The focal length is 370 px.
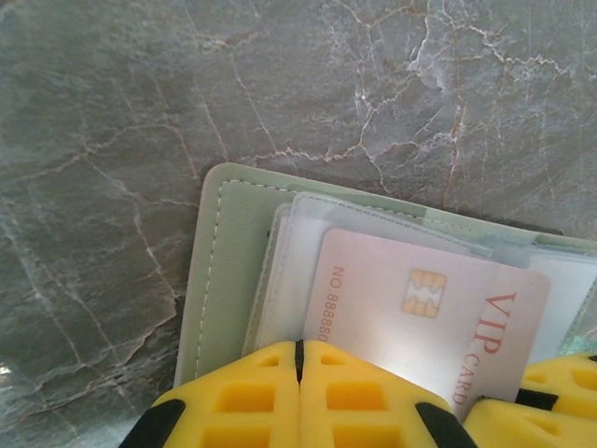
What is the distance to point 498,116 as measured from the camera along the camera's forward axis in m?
0.11

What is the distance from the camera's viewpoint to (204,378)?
0.233ft

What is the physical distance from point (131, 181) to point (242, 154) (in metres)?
0.02

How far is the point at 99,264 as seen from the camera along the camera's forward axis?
0.07 m

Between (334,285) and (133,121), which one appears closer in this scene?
(133,121)

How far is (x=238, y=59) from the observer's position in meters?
0.07

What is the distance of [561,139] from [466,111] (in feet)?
0.16

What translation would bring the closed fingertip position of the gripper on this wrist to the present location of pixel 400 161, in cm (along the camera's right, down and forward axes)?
(2.7, -5.2, 0.4)

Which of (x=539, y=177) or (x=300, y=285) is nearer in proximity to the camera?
(x=300, y=285)

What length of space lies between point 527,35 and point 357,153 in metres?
0.06

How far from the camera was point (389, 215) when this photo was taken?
9.5cm

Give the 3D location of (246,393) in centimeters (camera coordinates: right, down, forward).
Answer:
(-0.9, 3.3, 7.1)

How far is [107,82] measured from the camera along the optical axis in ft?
0.21

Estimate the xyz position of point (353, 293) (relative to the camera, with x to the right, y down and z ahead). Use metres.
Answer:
(0.015, 0.017, 0.091)

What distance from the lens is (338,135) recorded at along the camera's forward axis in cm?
8.8

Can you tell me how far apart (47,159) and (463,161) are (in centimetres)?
10.3

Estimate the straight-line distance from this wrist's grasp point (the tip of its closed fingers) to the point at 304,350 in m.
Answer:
0.01

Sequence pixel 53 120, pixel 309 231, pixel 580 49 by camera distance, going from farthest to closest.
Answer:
1. pixel 580 49
2. pixel 309 231
3. pixel 53 120

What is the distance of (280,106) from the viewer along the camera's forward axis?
80mm

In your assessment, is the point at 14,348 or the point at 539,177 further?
the point at 539,177

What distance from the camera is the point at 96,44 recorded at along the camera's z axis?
6.3cm

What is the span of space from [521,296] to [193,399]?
81 mm

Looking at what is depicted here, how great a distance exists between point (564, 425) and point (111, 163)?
106 millimetres

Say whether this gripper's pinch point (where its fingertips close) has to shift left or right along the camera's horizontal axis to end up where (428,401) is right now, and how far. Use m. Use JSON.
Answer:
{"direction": "right", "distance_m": 0.022}

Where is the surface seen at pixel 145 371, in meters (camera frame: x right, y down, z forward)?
(-0.034, 0.034, 0.084)

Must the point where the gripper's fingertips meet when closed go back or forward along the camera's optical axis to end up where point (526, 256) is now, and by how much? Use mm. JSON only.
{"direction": "forward", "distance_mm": 31}

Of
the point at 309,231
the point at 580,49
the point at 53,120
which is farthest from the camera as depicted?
the point at 580,49
